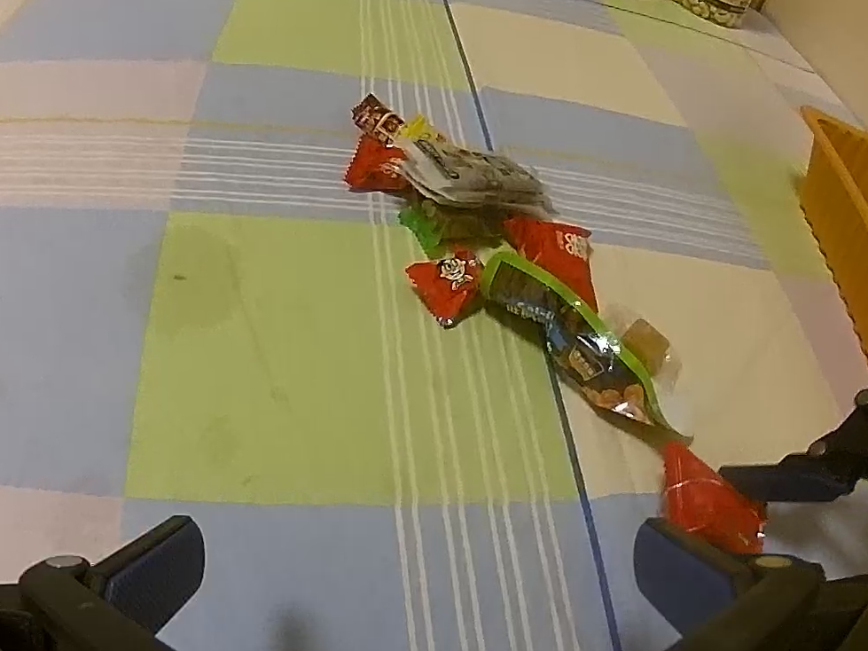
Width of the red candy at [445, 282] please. 3.1 centimeters.
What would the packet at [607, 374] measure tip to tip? 10.2 centimeters.
